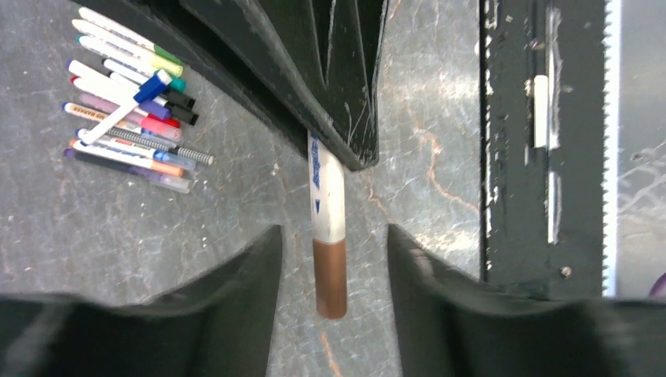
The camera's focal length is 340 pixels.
gripper aperture needed for the brown cap located at column 329, row 253, in centimeters? Roughly is fine. Answer in a sentence. Answer: Edge to edge, the brown cap located at column 329, row 253 spans 1cm.
